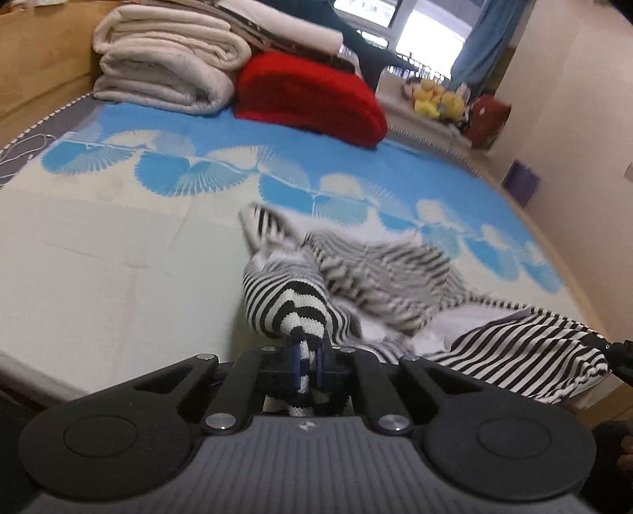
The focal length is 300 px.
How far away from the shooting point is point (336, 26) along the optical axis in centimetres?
87.8

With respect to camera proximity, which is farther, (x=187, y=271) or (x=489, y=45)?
(x=489, y=45)

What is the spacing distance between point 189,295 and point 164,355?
100 millimetres

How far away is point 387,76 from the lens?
1.976m

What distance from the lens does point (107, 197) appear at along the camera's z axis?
46.7cm

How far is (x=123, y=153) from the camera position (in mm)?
581

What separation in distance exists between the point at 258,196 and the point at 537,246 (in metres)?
1.237

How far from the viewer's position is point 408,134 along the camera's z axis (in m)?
1.518

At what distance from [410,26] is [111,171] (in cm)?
244.5

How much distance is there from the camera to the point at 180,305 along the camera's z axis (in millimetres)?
377

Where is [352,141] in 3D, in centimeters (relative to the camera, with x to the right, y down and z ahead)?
(16.0, -47.5, 106.2)

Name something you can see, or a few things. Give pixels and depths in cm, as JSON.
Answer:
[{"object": "folded blankets", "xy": [166, 67], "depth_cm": 73.6}, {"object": "red cushion", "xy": [313, 99], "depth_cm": 90.9}, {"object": "bed", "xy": [119, 257], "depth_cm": 39.1}]

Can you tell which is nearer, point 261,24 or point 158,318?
point 158,318

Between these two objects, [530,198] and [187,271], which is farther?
[530,198]

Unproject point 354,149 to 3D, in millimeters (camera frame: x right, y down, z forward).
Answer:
(161, -428, 1028)

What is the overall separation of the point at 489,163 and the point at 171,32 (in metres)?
1.940

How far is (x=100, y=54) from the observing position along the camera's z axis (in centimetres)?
67.3

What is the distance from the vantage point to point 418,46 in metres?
1.839
